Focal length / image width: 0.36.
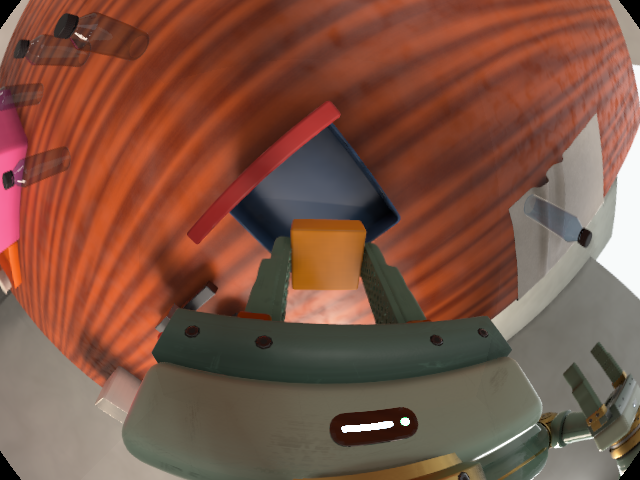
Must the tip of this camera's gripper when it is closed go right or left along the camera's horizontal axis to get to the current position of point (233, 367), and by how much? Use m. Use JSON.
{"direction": "left", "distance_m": 0.025}

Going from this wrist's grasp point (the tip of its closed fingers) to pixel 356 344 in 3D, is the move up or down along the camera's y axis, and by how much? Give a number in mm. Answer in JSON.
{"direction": "down", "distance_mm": 20}

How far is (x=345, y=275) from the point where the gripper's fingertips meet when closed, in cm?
2.0

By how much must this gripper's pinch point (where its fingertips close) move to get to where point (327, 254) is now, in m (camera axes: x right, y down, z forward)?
(0.000, 0.000, -0.012)

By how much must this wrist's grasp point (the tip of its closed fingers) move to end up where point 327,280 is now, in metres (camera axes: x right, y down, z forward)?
(0.001, 0.018, -0.004)

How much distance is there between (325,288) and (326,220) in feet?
0.147

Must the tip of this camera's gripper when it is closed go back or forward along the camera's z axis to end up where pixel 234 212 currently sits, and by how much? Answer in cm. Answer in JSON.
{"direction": "forward", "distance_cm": 6.7}

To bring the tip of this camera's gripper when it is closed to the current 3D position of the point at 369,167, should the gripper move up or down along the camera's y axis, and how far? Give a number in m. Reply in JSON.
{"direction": "up", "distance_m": 0.089}

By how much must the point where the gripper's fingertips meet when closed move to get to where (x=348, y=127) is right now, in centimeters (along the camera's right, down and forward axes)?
(2.6, -12.7, 7.0)

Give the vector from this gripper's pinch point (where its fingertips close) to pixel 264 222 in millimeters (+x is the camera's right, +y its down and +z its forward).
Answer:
(-65, -28, 96)

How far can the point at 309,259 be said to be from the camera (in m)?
0.141

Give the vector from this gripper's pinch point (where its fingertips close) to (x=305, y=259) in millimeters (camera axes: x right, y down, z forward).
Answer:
(-13, 3, -12)

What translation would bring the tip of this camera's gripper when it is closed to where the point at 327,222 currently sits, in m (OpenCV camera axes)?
(0.001, -0.019, -0.010)

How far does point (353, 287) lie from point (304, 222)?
0.054 metres

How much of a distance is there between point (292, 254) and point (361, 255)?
4.2 centimetres

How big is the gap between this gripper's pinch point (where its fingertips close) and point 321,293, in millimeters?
179

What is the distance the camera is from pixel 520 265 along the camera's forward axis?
32.3 centimetres

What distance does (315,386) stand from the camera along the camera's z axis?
0.045 meters

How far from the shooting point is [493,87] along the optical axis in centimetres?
19.2

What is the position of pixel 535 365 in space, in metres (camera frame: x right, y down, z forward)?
(2.179, 1.269, 1.348)
